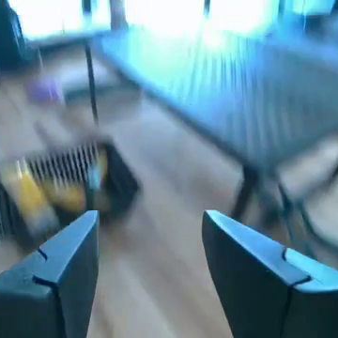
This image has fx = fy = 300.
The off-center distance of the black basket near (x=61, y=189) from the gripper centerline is 9 centimeters left.
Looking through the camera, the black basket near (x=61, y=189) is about 37 centimeters away.
